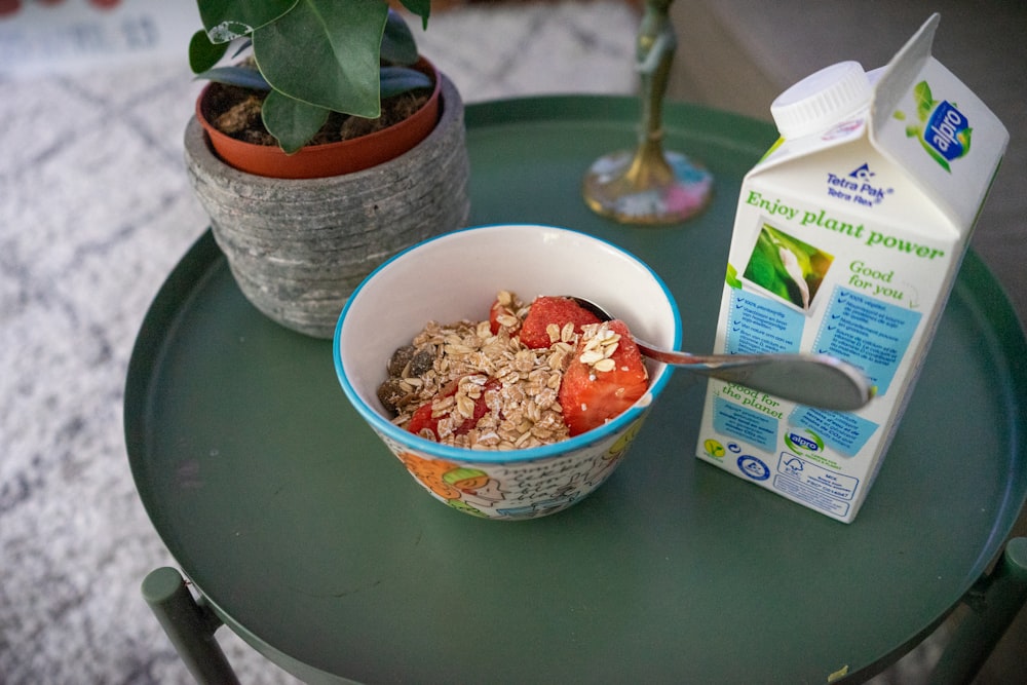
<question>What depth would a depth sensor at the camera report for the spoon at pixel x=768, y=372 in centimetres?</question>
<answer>47.0 cm</answer>
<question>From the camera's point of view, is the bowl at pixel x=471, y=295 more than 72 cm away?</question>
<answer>No</answer>
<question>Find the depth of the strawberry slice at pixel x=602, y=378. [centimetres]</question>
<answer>48.5 cm</answer>
